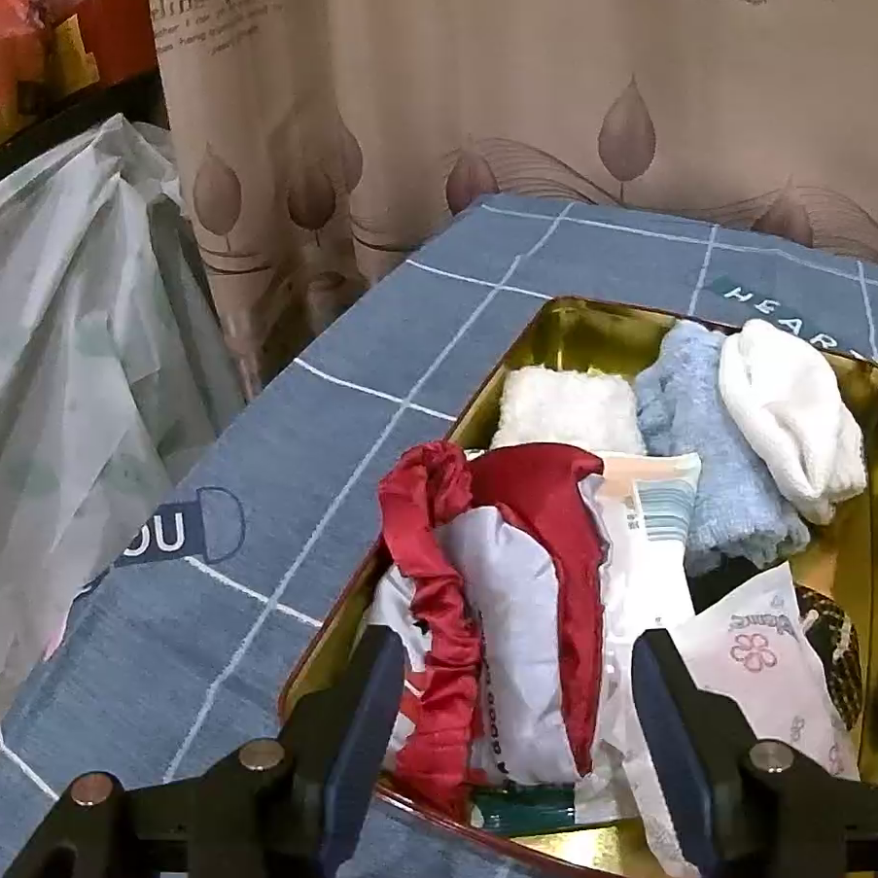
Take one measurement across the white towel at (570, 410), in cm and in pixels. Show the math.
Actual size ≈ 5.6 cm
Endpoints: (500, 406), (636, 414)
Size in pixels = √((636 − 500)² + (414 − 406)²) = 136 px
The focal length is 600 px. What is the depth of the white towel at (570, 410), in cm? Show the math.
Depth = focal length × actual size ÷ size in pixels = 600 × 5.6 ÷ 136 = 24.7 cm
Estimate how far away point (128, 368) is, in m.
0.535
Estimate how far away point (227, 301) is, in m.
0.548
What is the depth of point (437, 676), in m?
0.159
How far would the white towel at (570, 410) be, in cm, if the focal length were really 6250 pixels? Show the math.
Depth = focal length × actual size ÷ size in pixels = 6250 × 5.6 ÷ 136 = 257.4 cm
